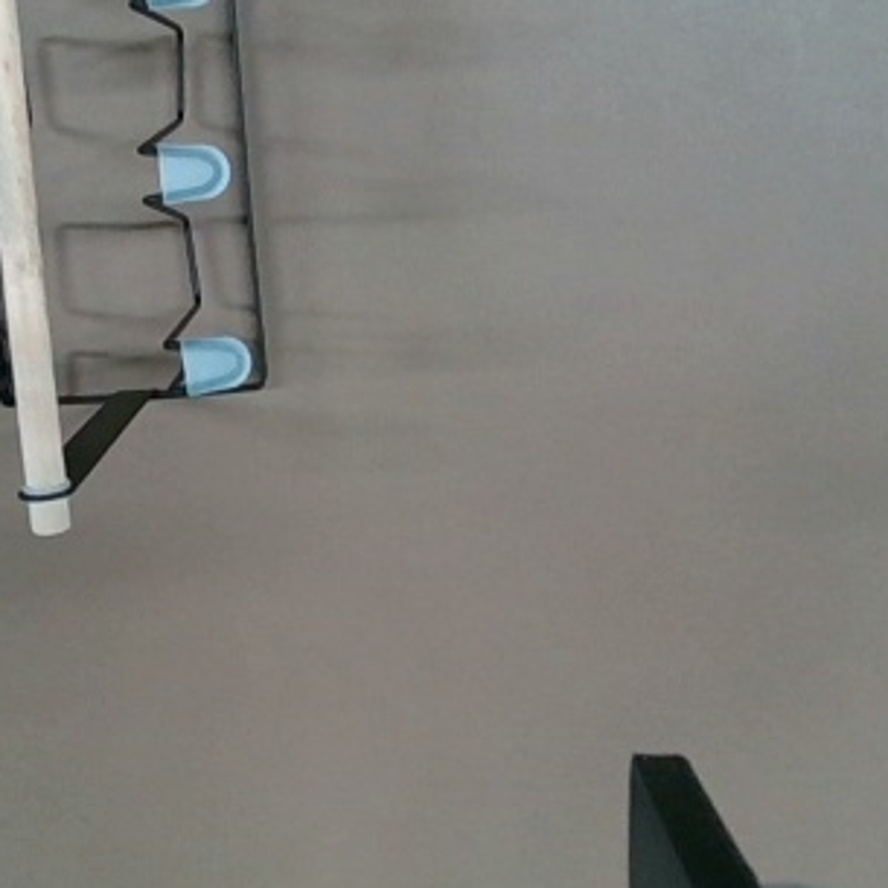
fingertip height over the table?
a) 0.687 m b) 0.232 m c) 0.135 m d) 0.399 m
d) 0.399 m
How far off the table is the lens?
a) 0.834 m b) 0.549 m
b) 0.549 m
